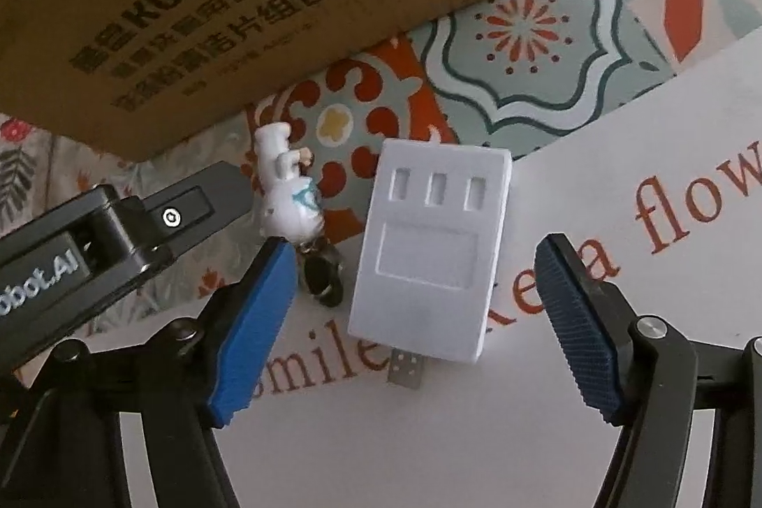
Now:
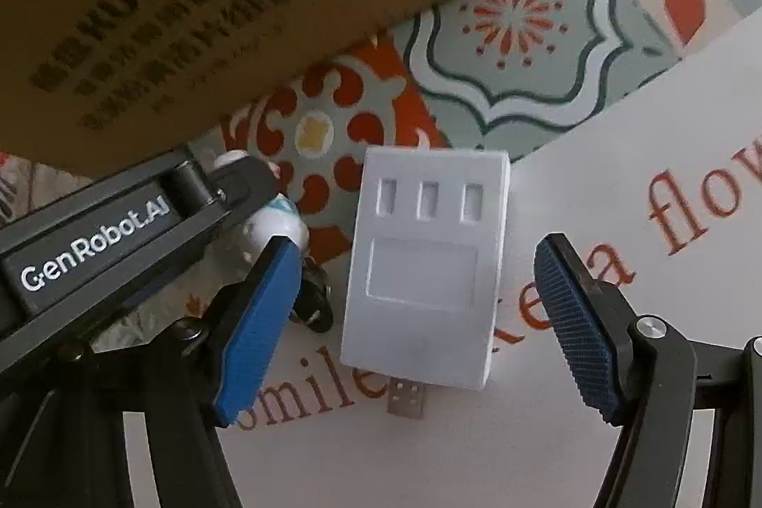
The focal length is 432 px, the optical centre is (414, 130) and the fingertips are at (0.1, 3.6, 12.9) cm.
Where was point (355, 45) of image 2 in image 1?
[377, 45]
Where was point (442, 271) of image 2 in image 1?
[445, 254]
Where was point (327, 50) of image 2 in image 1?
[351, 48]
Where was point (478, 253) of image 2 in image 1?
[478, 240]
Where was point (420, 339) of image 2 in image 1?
[421, 316]
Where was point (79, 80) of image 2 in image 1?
[119, 62]
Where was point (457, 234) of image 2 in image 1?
[460, 222]
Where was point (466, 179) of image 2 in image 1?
[472, 173]
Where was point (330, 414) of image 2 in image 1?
[333, 384]
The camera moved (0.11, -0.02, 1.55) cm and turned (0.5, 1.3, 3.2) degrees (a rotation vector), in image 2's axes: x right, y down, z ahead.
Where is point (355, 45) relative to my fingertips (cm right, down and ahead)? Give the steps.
Match in image 1: (377, 45)
Lens distortion: small
Without the rotation = (377, 45) rotated by (-0.5, -1.3, -3.2) degrees = (363, 51)
Parallax in x = 363 - 355 = 8 px, too small to triangulate
Depth ~ 17.8 cm
Right of the camera = (x - centre x) * depth / focal length = (355 - 414) * 17.8 / 432 = -2.4 cm
Down from the camera = (y - centre y) * depth / focal length = (45 - 130) * 17.8 / 432 = -3.5 cm
Offset = (right, down, depth) - fingertips = (-2.4, -3.5, 17.8) - (0.1, 3.6, 12.9) = (-2.5, -7.1, 4.9) cm
Is that point where the fingertips would close? no
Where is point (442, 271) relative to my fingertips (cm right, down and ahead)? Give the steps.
Match in image 1: (445, 254)
Lens distortion: too large to triangulate
Depth ~ 12.5 cm
Right of the camera = (x - centre x) * depth / focal length = (442 - 414) * 12.5 / 432 = 0.8 cm
Down from the camera = (y - centre y) * depth / focal length = (271 - 130) * 12.5 / 432 = 4.1 cm
Offset = (right, down, depth) - fingertips = (0.8, 4.1, 12.5) - (0.1, 3.6, 12.9) = (0.7, 0.5, -0.4) cm
Is that point where the fingertips would close? yes
